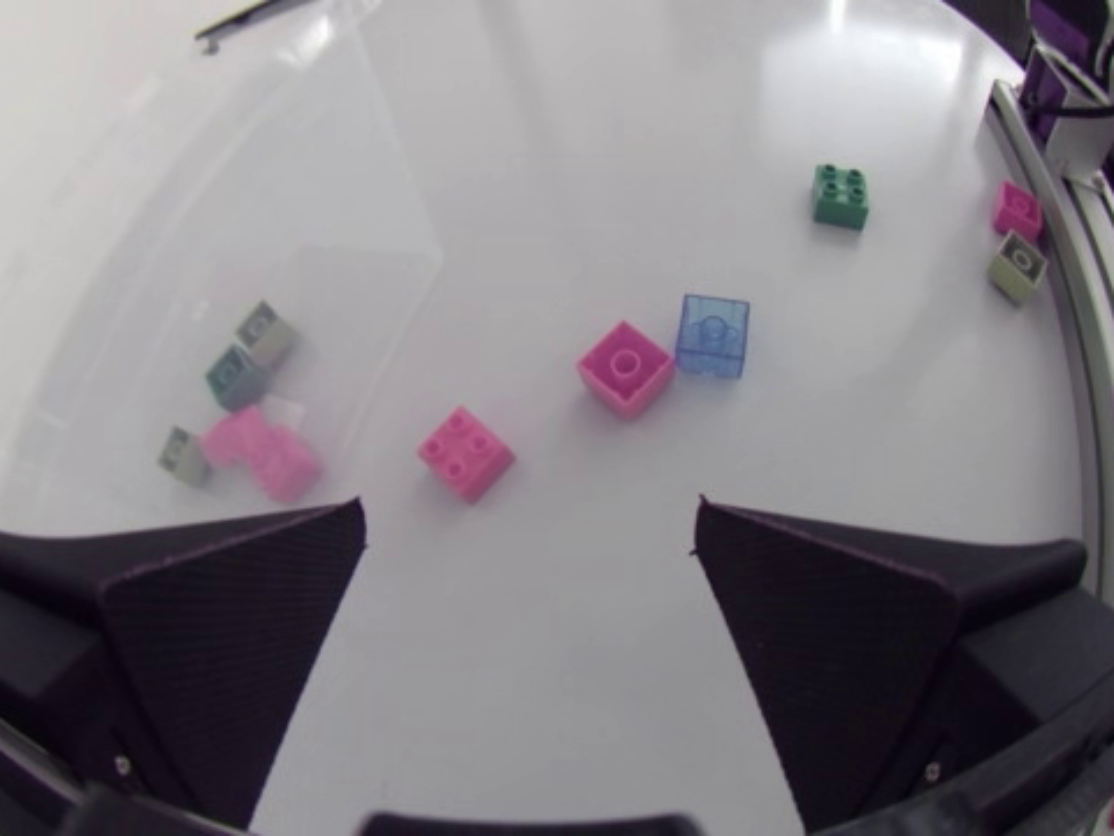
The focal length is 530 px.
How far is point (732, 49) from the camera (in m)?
0.36
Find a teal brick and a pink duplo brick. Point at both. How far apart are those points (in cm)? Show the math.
Teal brick: at (841, 193), depth ≈ 24.7 cm
Pink duplo brick: at (465, 453), depth ≈ 23.3 cm
Offset across the image ≈ 24.7 cm
Depth offset = 24.7 − 23.3 = 1.4 cm
Straight-line distance = √(offset across the image² + depth offset²) = √(24.7² + 1.4²) = 24.7 cm
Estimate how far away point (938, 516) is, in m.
0.18
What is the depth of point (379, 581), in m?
0.23
